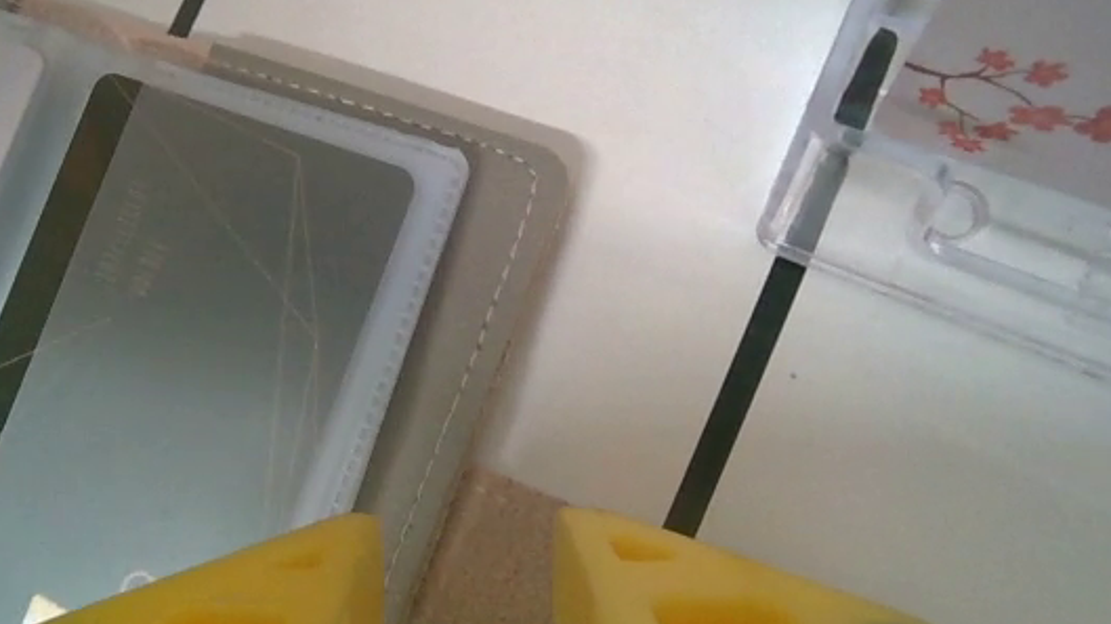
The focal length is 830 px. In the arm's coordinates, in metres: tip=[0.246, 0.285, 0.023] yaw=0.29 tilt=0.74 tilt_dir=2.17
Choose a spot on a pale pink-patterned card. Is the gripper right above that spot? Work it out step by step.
Pale pink-patterned card: pixel (1009, 82)
Going straight down, the gripper lands at: (496, 542)
Gap right in the picture ≈ 0.060 m
Gap up in the picture ≈ 0.048 m
Picture right, in the arm's axes = (cos(yaw), sin(yaw)) = (cos(0.29), sin(0.29)) = (0.958, 0.286)
Picture up, in the arm's axes = (-sin(yaw), cos(yaw)) = (-0.286, 0.958)
Move = gap right × picture right + gap up × picture up = 0.060 × (0.958, 0.286) + 0.048 × (-0.286, 0.958) = (0.044, 0.063) m
Goal = tip + move = (0.246, 0.285) + (0.044, 0.063) = (0.290, 0.348) m
Length of the move = √(0.044² + 0.063²) = 0.077 m
Lined up (within 0.02 m)? 0.077 ≥ 0.02, so no
